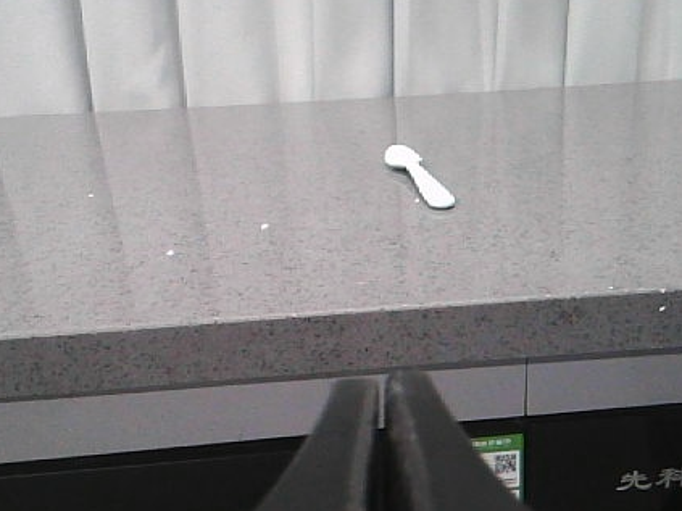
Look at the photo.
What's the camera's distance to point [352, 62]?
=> Around 1055 millimeters.
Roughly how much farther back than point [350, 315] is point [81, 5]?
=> Around 554 millimeters.
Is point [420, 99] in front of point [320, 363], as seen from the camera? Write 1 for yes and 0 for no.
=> 0
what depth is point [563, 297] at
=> Around 466 millimeters.
